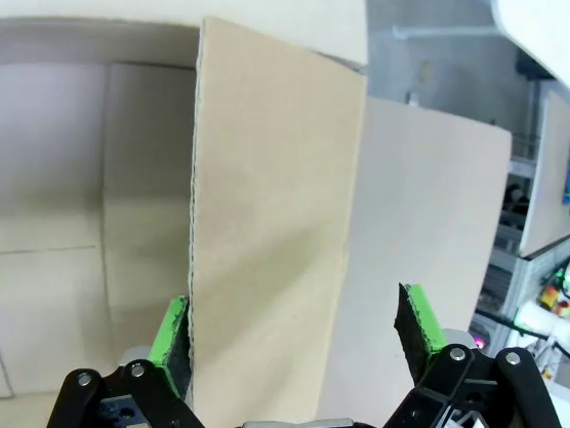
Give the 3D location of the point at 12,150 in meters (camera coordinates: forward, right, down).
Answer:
(0.183, -0.166, -0.039)

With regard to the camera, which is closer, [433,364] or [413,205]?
[433,364]

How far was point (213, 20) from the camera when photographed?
102 mm

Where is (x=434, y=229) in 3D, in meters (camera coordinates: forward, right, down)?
(0.449, 0.189, 0.019)

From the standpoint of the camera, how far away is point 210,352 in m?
0.131

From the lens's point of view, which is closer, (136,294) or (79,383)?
(79,383)

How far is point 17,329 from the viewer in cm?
20.7

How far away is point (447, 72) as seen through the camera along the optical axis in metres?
1.698

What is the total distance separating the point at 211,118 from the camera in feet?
0.366

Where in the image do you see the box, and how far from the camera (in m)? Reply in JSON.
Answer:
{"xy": [39, 218], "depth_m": 0.202}

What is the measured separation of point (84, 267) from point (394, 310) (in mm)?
363

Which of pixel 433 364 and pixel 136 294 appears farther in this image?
pixel 136 294

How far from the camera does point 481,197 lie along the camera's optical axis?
19.78 inches

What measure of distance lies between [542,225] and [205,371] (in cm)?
149.0

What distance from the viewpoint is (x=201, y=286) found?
0.123 meters

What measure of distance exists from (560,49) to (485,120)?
5.039 feet

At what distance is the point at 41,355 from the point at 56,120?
0.550ft

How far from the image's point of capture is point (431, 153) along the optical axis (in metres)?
0.410
